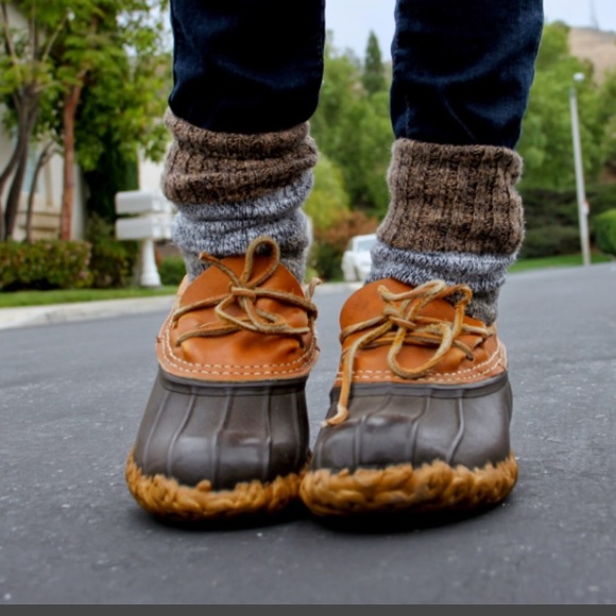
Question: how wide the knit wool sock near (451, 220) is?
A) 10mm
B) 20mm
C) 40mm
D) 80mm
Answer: D

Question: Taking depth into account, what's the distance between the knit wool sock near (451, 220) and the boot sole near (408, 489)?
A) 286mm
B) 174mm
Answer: B

